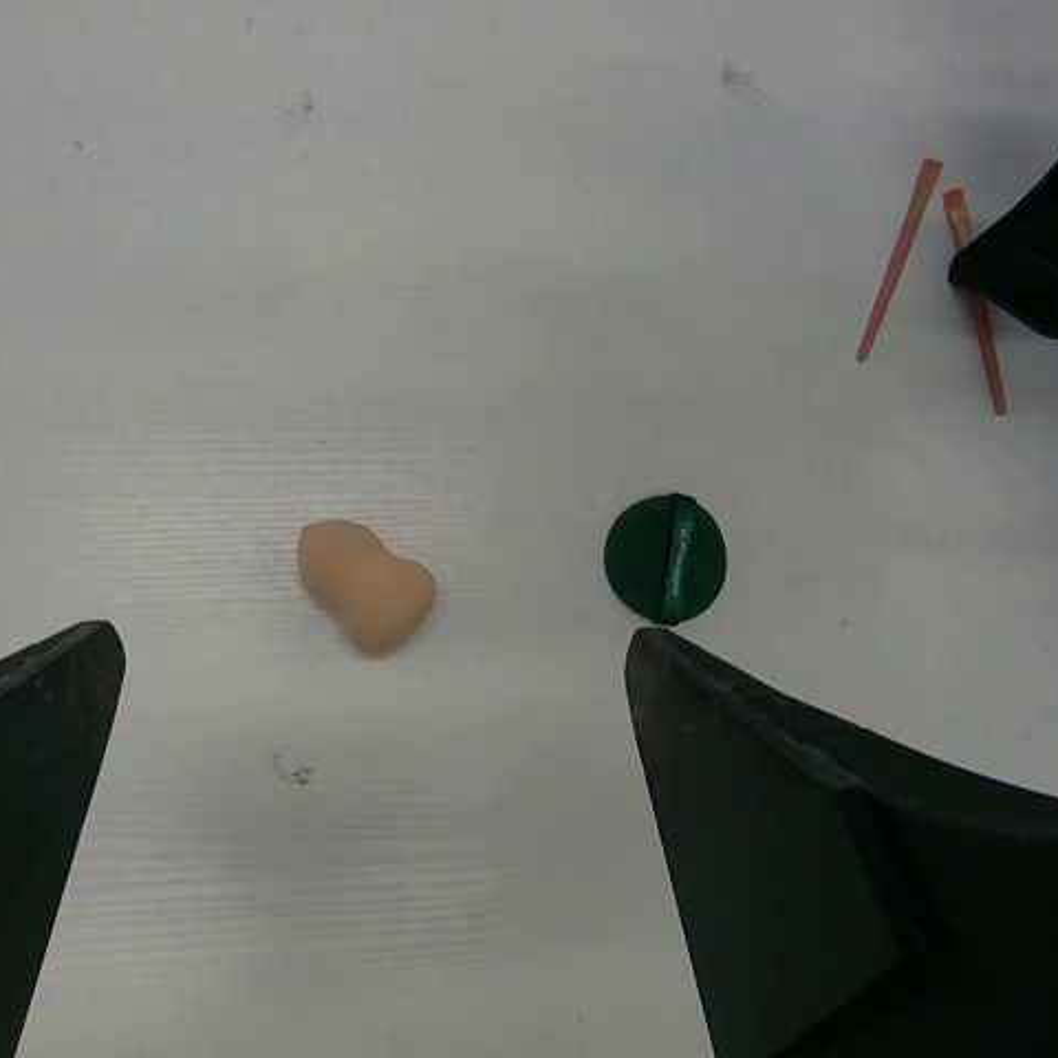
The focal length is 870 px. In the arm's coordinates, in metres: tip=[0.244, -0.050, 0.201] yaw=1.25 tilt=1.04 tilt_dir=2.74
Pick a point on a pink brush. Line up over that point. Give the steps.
Pink brush: at (931, 170)
Spot straight below the gripper: (332, 659)
Gap right in the picture ≈ 0.267 m
Gap up in the picture ≈ 0.220 m
Picture right, in the arm's axes = (cos(yaw), sin(yaw)) = (cos(1.25), sin(1.25)) = (0.315, 0.949)
Picture up, in the arm's axes = (-sin(yaw), cos(yaw)) = (-0.949, 0.315)
Move = gap right * picture right + gap up * picture up = 0.267 * (0.315, 0.949) + 0.220 * (-0.949, 0.315) = (-0.125, 0.323) m
Target = tip + move = (0.244, -0.050) + (-0.125, 0.323) = (0.119, 0.273) m
Length of the move = sqrt((-0.125)^2 + 0.323^2) = 0.346 m
Already lined up (within 0.02 m)? 0.346 >= 0.02, so no
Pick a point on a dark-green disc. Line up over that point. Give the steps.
Dark-green disc: at (666, 552)
Spot straight below the gripper: (332, 659)
Gap right in the picture ≈ 0.133 m
Gap up in the picture ≈ 0.043 m
Picture right, in the arm's axes = (cos(yaw), sin(yaw)) = (cos(1.25), sin(1.25)) = (0.315, 0.949)
Picture up, in the arm's axes = (-sin(yaw), cos(yaw)) = (-0.949, 0.315)
Move = gap right * picture right + gap up * picture up = 0.133 * (0.315, 0.949) + 0.043 * (-0.949, 0.315) = (0.001, 0.140) m
Target = tip + move = (0.244, -0.050) + (0.001, 0.140) = (0.245, 0.090) m
Length of the move = sqrt(0.001^2 + 0.140^2) = 0.140 m
Already lined up (within 0.02 m)? 0.140 >= 0.02, so no
